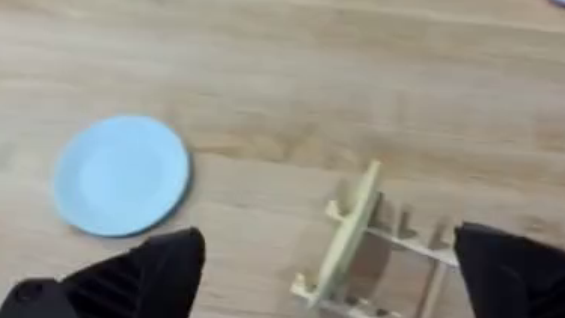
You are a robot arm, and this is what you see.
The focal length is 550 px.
Depth estimate for the round pale light blue plate seen at (124,168), please. Answer: It's about 18.6 in away.
Can the hand, opened 10 in, get around the round pale light blue plate seen at (124,168)? Answer: yes
